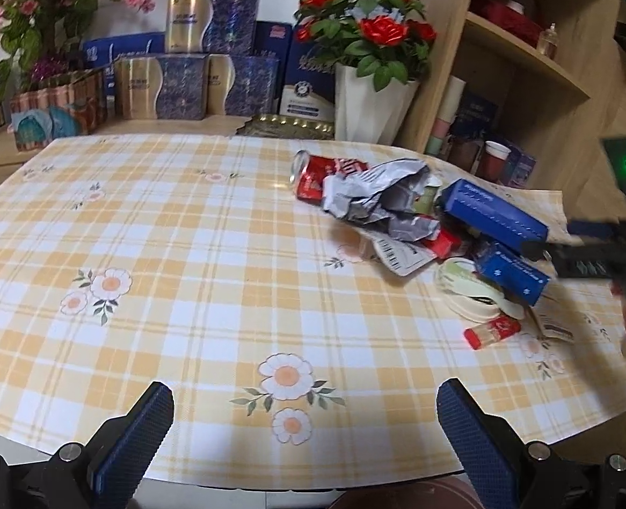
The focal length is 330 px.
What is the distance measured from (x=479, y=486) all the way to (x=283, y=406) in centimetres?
15.6

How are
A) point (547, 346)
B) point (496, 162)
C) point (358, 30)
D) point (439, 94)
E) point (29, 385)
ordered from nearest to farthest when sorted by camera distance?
point (29, 385) → point (547, 346) → point (358, 30) → point (439, 94) → point (496, 162)

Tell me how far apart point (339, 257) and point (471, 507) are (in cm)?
35.6

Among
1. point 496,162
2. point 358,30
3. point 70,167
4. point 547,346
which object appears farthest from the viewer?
point 496,162

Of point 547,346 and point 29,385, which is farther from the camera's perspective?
point 547,346

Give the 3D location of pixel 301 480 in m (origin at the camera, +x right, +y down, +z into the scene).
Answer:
(-0.006, 0.134, 0.164)

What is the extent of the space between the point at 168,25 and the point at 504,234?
80.5 centimetres

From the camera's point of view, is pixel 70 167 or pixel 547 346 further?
pixel 70 167

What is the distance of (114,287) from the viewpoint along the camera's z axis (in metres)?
0.250

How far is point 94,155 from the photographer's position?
44.7cm

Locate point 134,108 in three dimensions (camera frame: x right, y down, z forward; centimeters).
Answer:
(-44.0, -38.0, 68.6)

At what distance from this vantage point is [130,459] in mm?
67

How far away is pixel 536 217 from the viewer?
0.631 meters

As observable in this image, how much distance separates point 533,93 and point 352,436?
104.4cm

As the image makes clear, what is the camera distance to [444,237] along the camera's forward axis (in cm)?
35.5

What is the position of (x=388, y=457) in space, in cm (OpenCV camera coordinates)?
(5.2, 13.2, 18.4)

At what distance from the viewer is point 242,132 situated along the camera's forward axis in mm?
663

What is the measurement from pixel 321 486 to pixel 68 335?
0.710ft

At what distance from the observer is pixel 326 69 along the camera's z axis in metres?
0.766

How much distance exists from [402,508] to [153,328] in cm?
41.5

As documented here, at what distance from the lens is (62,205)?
0.330 m

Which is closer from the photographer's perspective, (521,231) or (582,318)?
(521,231)

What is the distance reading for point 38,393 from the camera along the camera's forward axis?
0.157m
